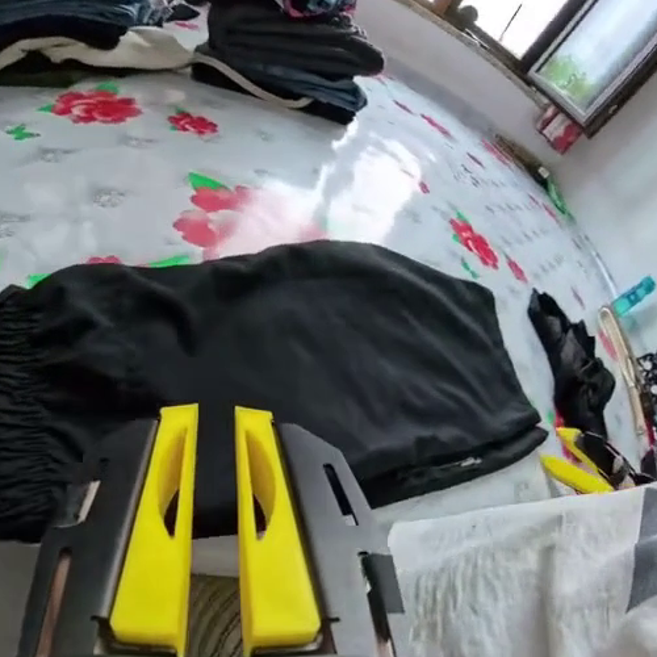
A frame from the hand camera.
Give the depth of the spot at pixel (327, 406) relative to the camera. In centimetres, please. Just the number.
30.8

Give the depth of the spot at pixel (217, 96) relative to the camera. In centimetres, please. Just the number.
59.9

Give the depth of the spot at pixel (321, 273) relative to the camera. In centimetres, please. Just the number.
39.5

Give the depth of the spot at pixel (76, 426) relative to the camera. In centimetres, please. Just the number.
17.9

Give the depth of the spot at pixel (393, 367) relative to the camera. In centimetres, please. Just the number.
38.4

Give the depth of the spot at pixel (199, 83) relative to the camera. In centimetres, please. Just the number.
61.0

